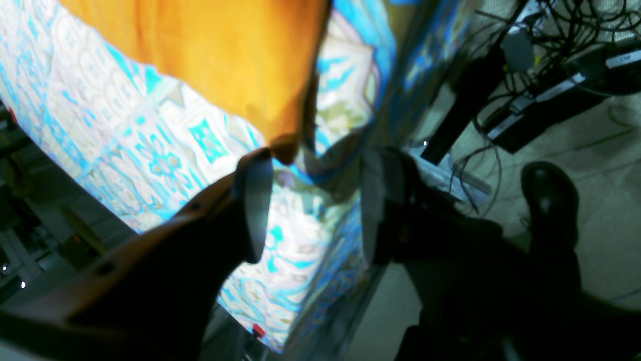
Input: Could you estimate how far the surface at (183, 46) is from the camera in millimetres?
Output: 133
Input: Distance, the surface at (183, 46) to the surface at (238, 155) in millimetres?
Output: 64
Input: Determine the distance from the surface at (511, 47) to the surface at (71, 197). (in millimetres)
Output: 2968
Input: How much farther from the camera is the surface at (71, 197) than the surface at (238, 155) in millimetres?
Output: 2012
Input: What's the 3D distance the surface at (596, 223) to the surface at (334, 163) in millimetres?
Output: 996
